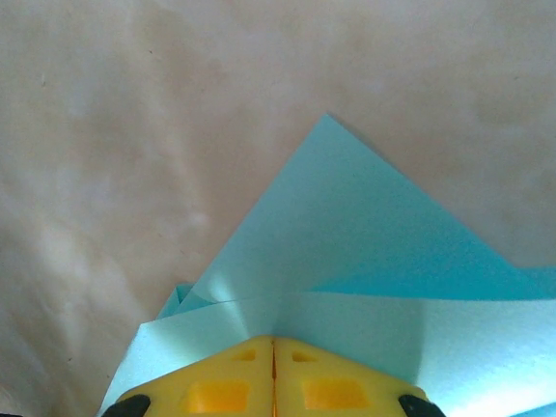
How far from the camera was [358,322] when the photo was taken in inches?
3.16

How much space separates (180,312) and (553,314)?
82 mm

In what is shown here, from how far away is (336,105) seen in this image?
8.0cm

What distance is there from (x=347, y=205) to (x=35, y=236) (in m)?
0.103

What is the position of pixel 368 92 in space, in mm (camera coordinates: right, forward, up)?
(18, 77, 24)

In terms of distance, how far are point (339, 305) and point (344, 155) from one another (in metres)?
0.032

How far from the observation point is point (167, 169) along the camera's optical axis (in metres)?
0.098

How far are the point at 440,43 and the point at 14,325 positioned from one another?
0.514 feet

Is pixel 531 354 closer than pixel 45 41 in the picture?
Yes

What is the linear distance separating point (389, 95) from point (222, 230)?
49 millimetres

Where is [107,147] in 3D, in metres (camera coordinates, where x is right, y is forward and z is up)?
(-0.047, 0.105, 0.017)

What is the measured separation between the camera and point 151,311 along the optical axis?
0.107 m

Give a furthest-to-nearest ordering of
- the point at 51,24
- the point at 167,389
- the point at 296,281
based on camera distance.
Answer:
the point at 51,24 > the point at 296,281 > the point at 167,389

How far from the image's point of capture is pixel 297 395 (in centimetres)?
6.4

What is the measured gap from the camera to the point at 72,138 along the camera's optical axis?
109mm

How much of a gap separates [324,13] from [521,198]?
0.173 ft

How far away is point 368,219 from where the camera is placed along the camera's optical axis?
0.256 feet

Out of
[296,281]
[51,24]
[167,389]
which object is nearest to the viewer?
[167,389]

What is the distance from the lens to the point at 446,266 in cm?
7.3

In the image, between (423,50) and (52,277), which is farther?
(52,277)

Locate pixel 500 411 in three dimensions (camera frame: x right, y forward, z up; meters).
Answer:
(0.043, 0.072, -0.039)

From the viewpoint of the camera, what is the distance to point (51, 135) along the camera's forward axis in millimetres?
112

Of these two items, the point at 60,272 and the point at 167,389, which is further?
the point at 60,272
